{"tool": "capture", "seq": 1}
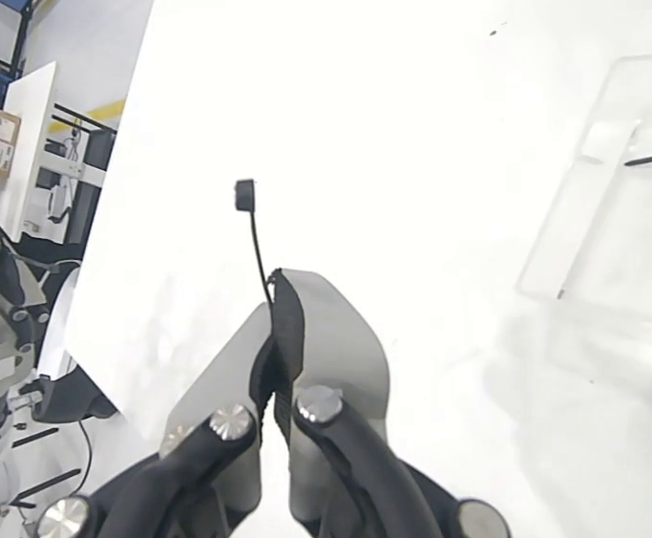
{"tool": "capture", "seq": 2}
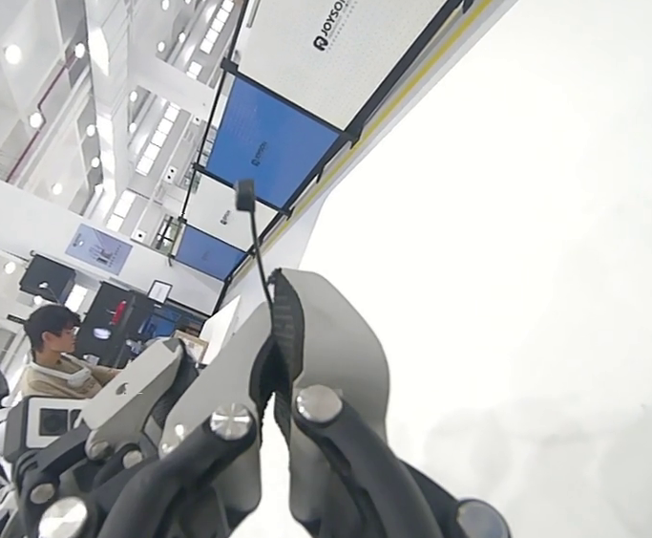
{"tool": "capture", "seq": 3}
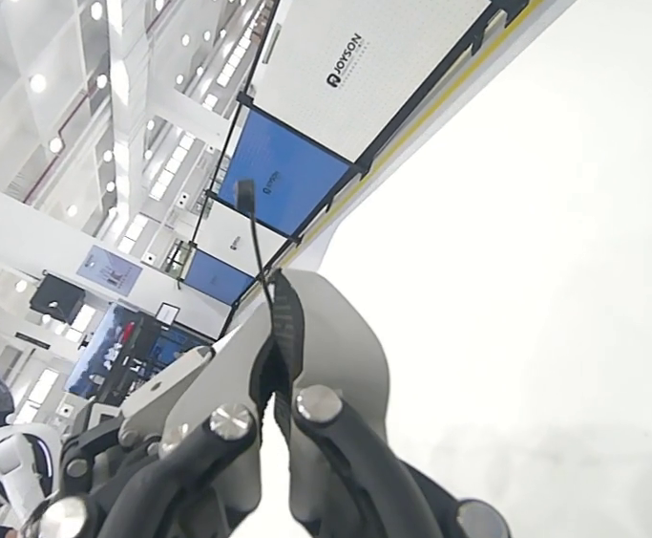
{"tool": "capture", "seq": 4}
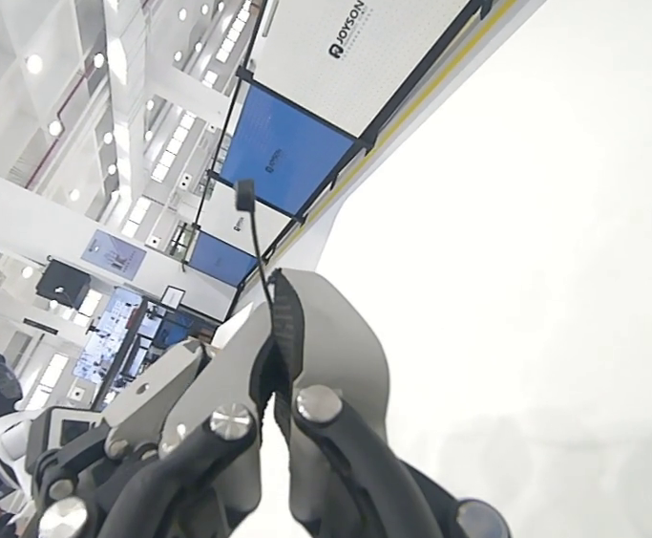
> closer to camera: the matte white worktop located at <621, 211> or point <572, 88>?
the matte white worktop located at <621, 211>
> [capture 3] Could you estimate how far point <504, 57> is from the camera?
Roughly 208.6 centimetres.
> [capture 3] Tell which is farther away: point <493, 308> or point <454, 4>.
Point <454, 4> is the farther one.
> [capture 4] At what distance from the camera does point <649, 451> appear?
Somewhere near 16.1 centimetres.
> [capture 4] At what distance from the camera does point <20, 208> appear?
394.6 centimetres, roughly.
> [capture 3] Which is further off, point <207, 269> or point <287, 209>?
The more distant is point <207, 269>.
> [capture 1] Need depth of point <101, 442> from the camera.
Around 198.8 centimetres.
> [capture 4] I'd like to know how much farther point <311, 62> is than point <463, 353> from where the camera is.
My estimate is 254.8 centimetres.
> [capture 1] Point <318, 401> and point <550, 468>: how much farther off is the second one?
It's 10.5 centimetres deeper.
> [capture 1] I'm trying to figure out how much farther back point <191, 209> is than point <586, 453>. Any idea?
Roughly 25.6 centimetres farther from the camera.
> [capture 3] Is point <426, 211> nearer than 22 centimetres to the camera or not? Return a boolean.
false
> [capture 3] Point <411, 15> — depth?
239.3 centimetres.
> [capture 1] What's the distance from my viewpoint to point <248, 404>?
Estimated at 8.7 centimetres.
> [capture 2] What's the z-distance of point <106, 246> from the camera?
Estimated at 427.6 centimetres.
